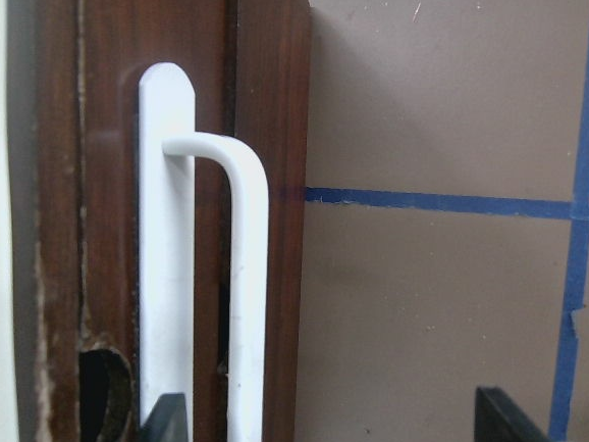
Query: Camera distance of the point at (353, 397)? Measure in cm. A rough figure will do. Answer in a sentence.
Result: Its depth is about 31 centimeters.
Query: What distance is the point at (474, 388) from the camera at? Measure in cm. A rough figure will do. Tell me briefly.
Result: About 28 centimeters from the camera.
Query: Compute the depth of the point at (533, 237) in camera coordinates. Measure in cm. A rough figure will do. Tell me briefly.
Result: 26 centimeters, roughly.
